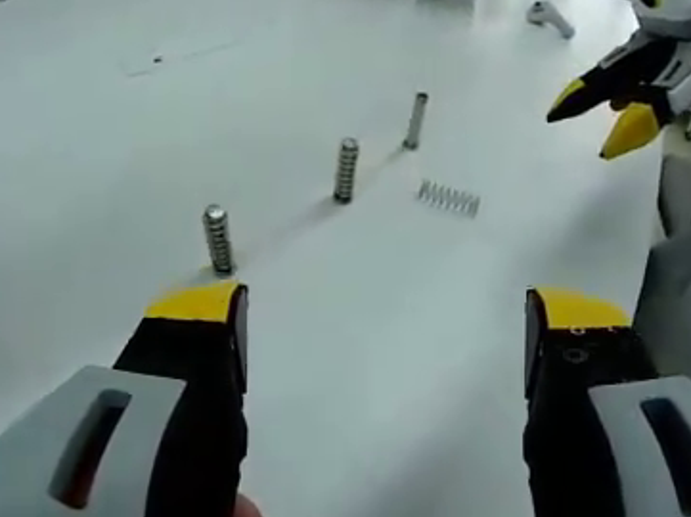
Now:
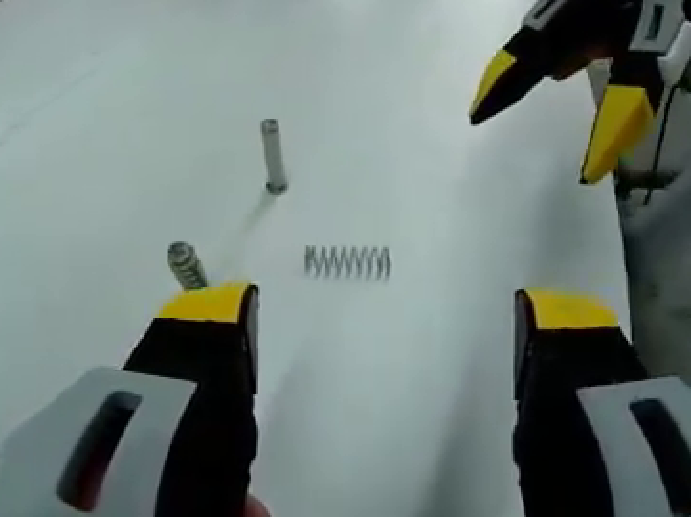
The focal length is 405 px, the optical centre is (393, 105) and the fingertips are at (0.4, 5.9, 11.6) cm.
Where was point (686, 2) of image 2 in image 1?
out of view
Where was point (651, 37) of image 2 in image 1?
[667, 78]
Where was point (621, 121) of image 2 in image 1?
[627, 122]
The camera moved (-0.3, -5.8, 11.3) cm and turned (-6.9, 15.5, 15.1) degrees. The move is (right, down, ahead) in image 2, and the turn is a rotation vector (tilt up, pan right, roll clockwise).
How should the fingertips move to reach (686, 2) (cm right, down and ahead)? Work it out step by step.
In image 1: out of view, so can't triangulate
Estimated depth ≈ 16.8 cm
Right of the camera ≈ 15.5 cm
Down from the camera ≈ -5.5 cm
Offset = (right, down, depth) - fingertips = (15.5, -5.5, 16.8) - (0.4, 5.9, 11.6) = (15.1, -11.4, 5.2) cm
Is that point where the fingertips would close? no
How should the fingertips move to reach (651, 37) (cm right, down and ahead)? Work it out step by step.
In image 1: (667, 78)
Lens distortion: too large to triangulate
Estimated depth ≈ 17.1 cm
Right of the camera ≈ 13.0 cm
Down from the camera ≈ -3.4 cm
Offset = (right, down, depth) - fingertips = (13.0, -3.4, 17.1) - (0.4, 5.9, 11.6) = (12.6, -9.3, 5.5) cm
Is that point where the fingertips would close? no
